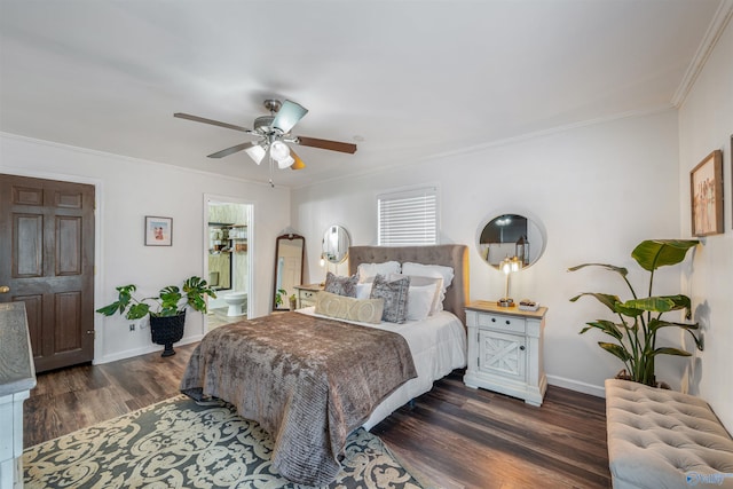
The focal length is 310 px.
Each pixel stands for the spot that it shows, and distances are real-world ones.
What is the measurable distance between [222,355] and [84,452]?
39.7 inches

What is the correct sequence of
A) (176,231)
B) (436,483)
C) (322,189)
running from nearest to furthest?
1. (436,483)
2. (176,231)
3. (322,189)

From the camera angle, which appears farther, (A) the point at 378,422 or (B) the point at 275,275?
(B) the point at 275,275

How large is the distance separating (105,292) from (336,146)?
3.55m

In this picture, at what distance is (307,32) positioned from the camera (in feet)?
5.58

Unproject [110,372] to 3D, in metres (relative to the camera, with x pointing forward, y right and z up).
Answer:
(3.53, -2.91, -1.46)

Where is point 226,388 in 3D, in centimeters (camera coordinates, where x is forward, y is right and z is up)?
(250, -113, -116)

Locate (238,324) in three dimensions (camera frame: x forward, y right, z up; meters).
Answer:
(2.87, -1.18, -0.74)

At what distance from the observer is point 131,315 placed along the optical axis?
3.80 m

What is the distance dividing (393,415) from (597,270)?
2265mm

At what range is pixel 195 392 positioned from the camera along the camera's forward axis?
2.83 m

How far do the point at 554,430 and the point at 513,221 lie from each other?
192cm

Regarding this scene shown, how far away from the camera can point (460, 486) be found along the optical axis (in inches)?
72.4

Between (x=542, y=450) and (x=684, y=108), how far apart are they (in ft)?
9.14

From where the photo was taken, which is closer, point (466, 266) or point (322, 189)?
point (466, 266)

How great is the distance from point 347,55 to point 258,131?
0.93 meters

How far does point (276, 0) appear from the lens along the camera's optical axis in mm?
1485

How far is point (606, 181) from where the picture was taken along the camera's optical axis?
9.32 feet

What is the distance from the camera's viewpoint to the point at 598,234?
2.87 m

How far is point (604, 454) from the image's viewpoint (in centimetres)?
209

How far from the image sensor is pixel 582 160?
2.95 meters

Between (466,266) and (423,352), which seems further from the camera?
(466,266)

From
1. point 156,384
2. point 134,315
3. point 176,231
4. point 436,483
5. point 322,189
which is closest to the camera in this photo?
point 436,483
